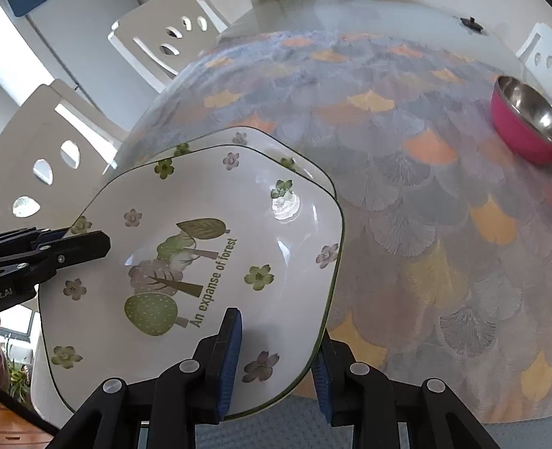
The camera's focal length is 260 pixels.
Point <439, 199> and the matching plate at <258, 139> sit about 16.1 centimeters from each other.
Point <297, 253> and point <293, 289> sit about 2.3 centimeters from each other.
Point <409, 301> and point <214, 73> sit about 41.6 centimeters from each other.
